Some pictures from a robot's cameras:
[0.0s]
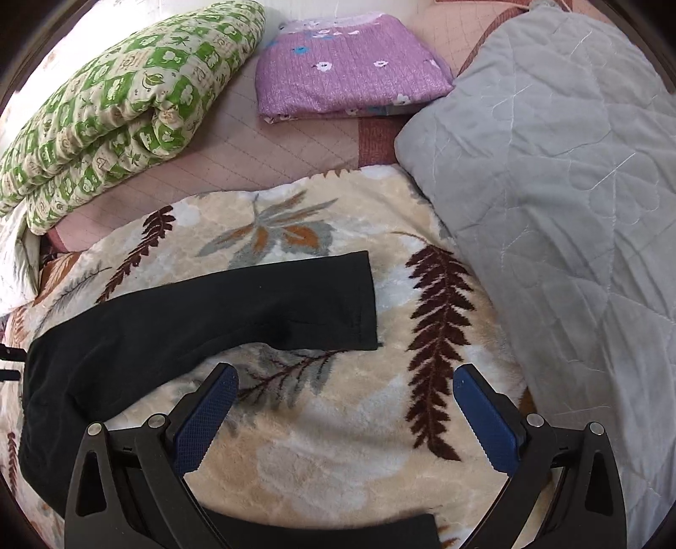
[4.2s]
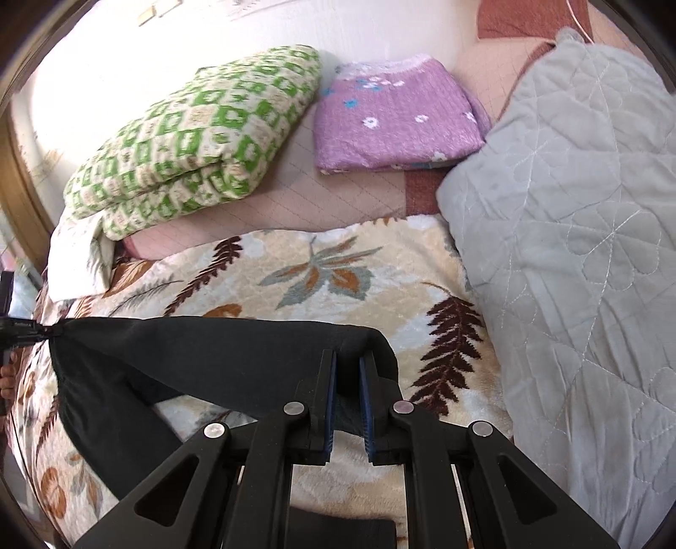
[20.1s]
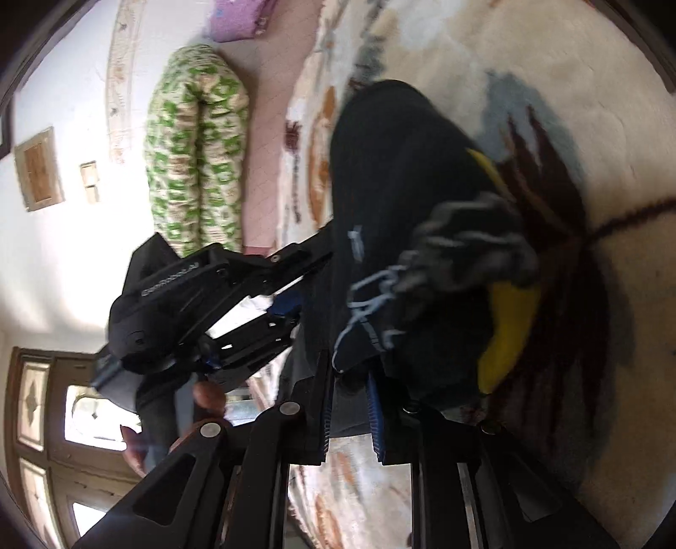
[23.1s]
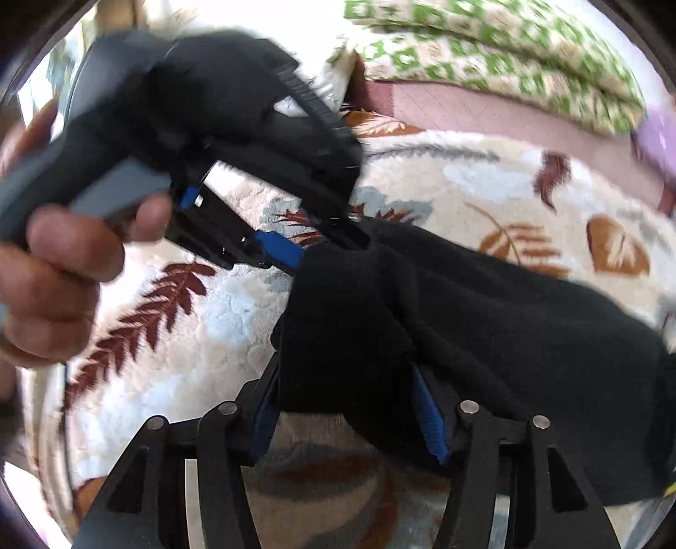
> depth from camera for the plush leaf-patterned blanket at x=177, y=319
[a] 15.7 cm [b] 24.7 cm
a
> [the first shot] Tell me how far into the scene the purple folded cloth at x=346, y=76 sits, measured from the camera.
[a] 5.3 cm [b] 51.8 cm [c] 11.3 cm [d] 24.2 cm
d
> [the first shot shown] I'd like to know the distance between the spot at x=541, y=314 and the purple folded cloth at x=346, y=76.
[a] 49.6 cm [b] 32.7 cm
b
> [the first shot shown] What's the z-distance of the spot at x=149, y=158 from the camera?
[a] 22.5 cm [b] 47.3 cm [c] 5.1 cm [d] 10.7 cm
a
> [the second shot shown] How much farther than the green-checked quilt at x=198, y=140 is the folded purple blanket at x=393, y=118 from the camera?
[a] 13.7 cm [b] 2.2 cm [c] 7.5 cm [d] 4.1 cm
c
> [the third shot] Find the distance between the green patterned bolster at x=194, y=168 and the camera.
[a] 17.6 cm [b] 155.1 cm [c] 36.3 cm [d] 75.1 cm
c
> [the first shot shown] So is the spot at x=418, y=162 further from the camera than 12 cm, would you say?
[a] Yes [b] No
a
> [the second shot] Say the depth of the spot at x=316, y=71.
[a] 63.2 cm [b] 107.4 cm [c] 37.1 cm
c
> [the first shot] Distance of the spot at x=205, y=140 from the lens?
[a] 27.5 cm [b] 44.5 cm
a
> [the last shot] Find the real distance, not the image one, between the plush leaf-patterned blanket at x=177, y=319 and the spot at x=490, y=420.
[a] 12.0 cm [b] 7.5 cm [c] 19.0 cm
c
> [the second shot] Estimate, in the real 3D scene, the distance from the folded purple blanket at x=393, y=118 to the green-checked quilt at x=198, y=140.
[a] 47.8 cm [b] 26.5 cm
b
